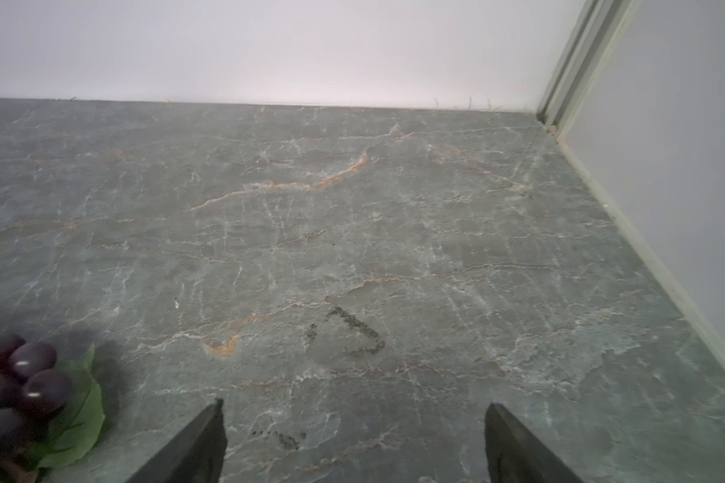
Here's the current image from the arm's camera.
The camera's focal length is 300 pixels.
How far in the gripper's pointing direction does the green leaf located at <76, 426> lie beyond the fingertips, in centimetres? Answer in a sentence.
Answer: Along the gripper's pointing direction, the green leaf located at <76, 426> lies ahead of the fingertips by 3.6 cm.
Left or right: where is the green leaf located at <76, 426> relative to the jaws? Answer in a sentence.
Answer: Aligning the TCP with the green leaf located at <76, 426> requires a shift to the left.
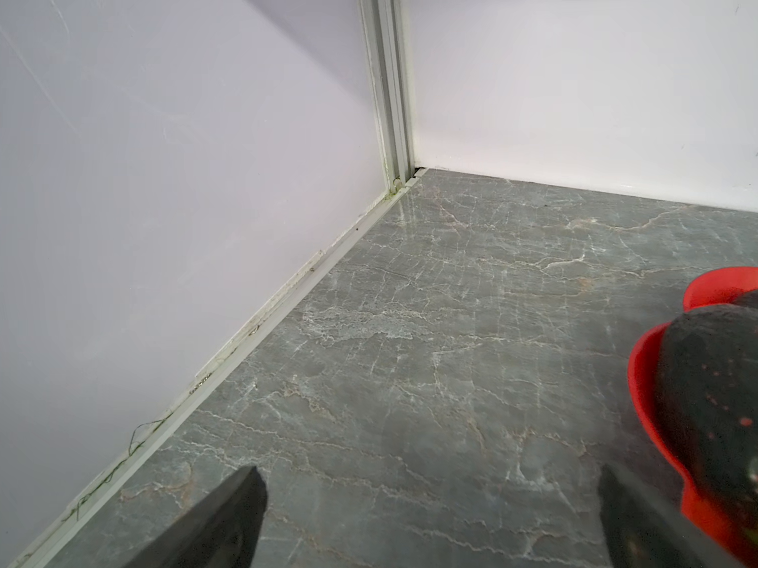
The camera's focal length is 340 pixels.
How far in the gripper's pointing direction does the dark bumpy avocado located at <755, 383> lie beyond the fingertips, in centimetres? Answer in a sentence.
Answer: Along the gripper's pointing direction, the dark bumpy avocado located at <755, 383> lies ahead of the fingertips by 3.0 cm.
Left or right: where is the dark bumpy avocado located at <755, 383> relative to the jaws? Answer in a sentence.
Answer: Aligning the TCP with the dark bumpy avocado located at <755, 383> requires a shift to the right.
